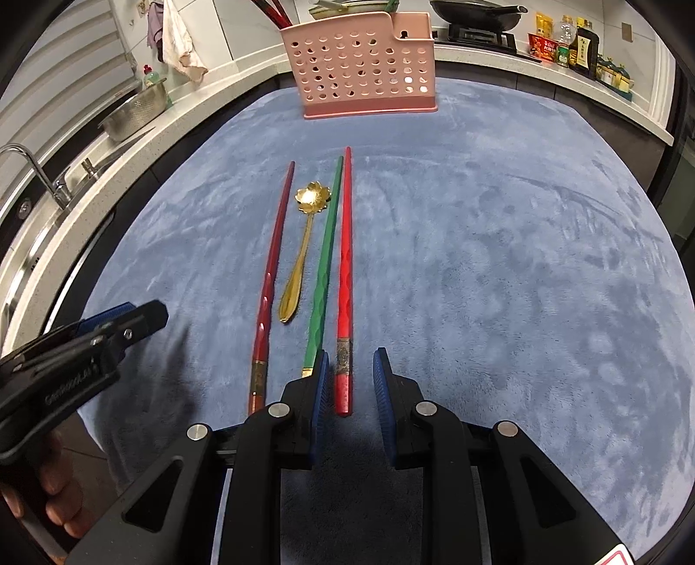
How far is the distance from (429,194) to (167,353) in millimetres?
232

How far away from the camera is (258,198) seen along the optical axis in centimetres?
23.0

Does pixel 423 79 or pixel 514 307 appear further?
pixel 423 79

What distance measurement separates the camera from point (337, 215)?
197mm

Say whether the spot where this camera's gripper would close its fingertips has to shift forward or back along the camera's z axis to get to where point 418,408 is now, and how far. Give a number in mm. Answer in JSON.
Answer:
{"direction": "back", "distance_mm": 53}

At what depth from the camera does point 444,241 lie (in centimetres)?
16.8

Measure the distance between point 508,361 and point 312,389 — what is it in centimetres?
10.1

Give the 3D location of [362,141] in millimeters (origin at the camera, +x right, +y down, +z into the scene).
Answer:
(14, -161, 255)

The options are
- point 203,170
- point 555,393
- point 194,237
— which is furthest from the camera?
point 203,170

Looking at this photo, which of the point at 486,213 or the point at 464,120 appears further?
the point at 464,120

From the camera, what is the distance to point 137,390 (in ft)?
0.485

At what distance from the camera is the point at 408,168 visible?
0.216 metres

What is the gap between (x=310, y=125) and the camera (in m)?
0.304

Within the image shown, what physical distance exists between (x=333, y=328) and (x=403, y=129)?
0.243 m

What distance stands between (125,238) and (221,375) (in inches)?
11.23

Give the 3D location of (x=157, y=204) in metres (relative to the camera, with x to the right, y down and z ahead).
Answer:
(-0.264, -0.120, 0.286)

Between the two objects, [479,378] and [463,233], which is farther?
[463,233]

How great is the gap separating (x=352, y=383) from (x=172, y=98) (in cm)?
115.5

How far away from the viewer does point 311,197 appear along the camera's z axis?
0.643 ft

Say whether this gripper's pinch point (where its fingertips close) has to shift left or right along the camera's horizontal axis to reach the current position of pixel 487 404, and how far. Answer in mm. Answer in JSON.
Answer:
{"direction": "right", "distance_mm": 67}

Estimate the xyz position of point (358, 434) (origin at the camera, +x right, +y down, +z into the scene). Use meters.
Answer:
(0.004, 0.068, 0.117)

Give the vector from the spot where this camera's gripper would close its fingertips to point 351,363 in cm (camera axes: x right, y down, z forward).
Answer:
(0.0, 0.0, 0.5)

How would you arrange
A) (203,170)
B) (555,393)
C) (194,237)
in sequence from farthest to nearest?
(203,170) → (194,237) → (555,393)

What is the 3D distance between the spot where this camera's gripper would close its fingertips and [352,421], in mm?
28

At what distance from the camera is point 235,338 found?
157 mm

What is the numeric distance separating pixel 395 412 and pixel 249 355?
102mm

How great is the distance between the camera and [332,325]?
15.0cm
